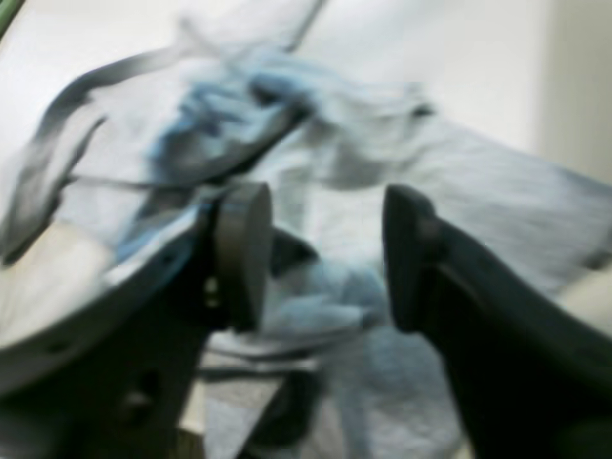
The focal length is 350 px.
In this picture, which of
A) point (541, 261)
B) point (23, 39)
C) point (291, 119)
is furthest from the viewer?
point (23, 39)

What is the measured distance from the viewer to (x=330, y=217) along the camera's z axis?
26.9 centimetres

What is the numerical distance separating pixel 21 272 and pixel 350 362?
35.9 centimetres

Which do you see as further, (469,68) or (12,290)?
(12,290)

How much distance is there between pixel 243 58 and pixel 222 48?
31 mm

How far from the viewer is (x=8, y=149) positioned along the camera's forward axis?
0.433 m

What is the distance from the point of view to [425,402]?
0.643 ft

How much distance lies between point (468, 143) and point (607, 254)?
11.2 cm

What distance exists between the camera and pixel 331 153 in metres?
0.280

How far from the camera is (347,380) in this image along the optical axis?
21.1 cm

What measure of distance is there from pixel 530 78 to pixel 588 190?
0.092 metres

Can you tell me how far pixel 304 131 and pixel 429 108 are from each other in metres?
0.102

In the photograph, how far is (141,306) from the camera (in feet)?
0.221

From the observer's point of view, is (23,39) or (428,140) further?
(23,39)

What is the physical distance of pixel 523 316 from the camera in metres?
0.058

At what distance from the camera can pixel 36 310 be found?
1.151 ft

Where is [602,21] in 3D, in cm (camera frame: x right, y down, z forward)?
(21.2, -14.9, 23.7)

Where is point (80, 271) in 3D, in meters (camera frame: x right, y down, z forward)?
(-0.215, 0.040, 0.343)

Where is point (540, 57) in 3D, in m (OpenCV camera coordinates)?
(0.172, -0.126, 0.245)

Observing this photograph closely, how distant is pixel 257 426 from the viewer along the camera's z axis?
228 mm

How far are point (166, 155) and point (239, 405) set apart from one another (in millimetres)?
229

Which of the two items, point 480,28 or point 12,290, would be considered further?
point 12,290

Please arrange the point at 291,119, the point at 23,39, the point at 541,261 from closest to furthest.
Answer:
the point at 541,261 < the point at 291,119 < the point at 23,39
